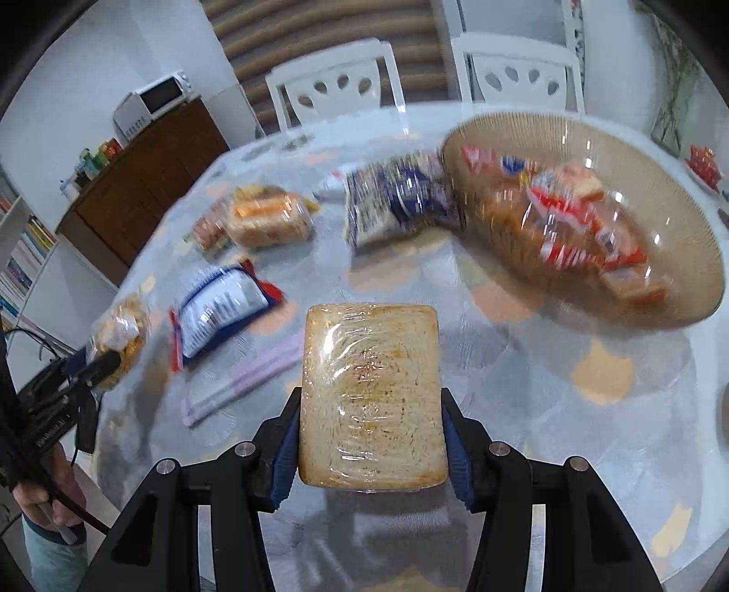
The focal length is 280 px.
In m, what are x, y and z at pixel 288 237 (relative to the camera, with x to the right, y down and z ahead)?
(-0.074, -0.081, 0.249)

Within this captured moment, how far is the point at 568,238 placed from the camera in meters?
0.131

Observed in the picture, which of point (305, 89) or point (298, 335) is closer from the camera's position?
point (298, 335)

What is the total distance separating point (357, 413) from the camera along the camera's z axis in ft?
0.320

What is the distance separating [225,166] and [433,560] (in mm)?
742

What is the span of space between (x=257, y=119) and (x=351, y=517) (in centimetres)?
213.2

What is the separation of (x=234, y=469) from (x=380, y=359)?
65mm

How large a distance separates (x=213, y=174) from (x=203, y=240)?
1.274ft

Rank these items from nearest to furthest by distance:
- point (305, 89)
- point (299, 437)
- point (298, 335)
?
point (299, 437) → point (298, 335) → point (305, 89)

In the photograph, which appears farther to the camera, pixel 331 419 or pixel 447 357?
pixel 447 357

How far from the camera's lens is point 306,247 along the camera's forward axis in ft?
0.857

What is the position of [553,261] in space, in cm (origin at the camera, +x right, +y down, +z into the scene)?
(10.5, -3.5, 13.0)

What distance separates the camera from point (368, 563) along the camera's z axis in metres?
0.118

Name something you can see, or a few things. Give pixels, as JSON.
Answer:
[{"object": "bowl", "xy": [684, 255]}]

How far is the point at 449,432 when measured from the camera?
0.301 feet

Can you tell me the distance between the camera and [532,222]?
0.140 meters

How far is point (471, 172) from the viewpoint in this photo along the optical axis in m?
0.162

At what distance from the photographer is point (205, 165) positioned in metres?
1.300
